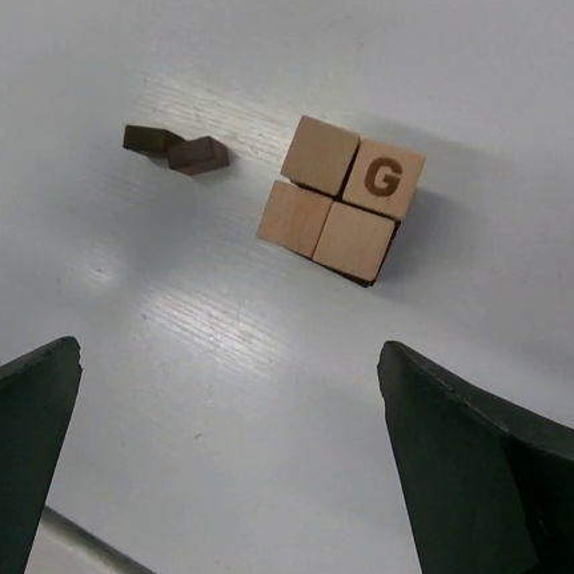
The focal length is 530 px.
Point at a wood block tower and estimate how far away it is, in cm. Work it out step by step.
Position in the image: (342, 208)
Opposite edges: (315, 261), (364, 140)
Span in pixels = sqrt((364 - 315)^2 + (261 - 140)^2) = 131 px
Actual span ≈ 6.1 cm
Depth = focal length * actual span / span in pixels = 530 * 6.1 / 131 = 24.7 cm
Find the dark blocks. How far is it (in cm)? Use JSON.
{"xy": [177, 151], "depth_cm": 31.5}
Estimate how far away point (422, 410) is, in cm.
11.1
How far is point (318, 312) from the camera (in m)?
0.327
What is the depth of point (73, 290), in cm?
37.5
